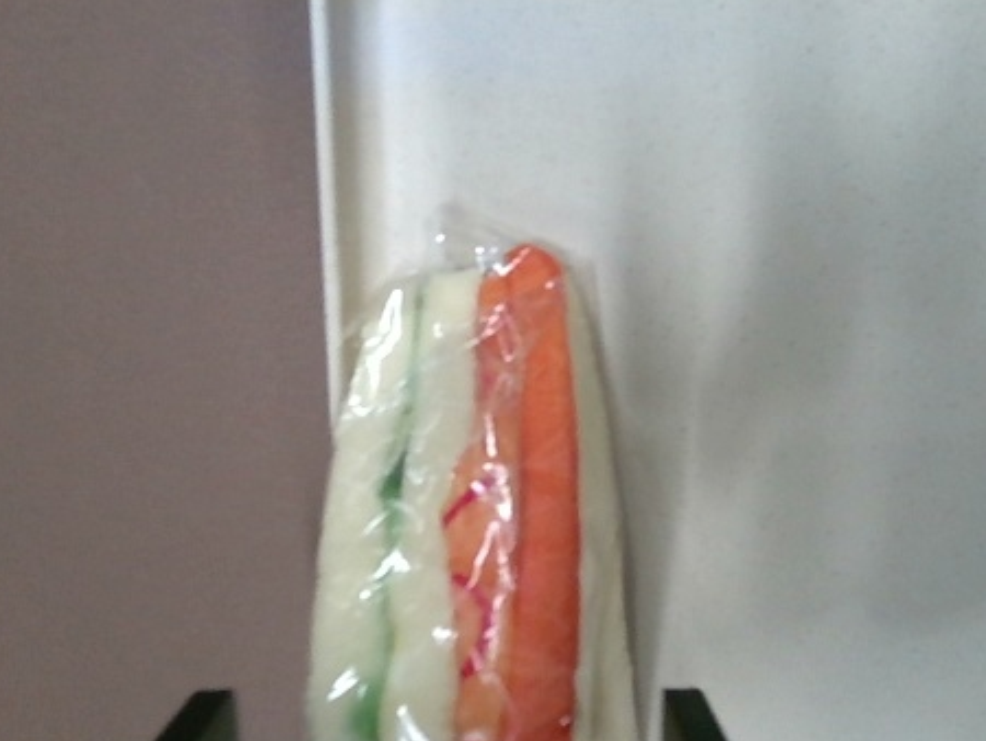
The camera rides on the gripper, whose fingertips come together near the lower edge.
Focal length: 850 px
How far are the pincers' tips from the sandwich at <467, 614>?

Approximately 0.9 inches.

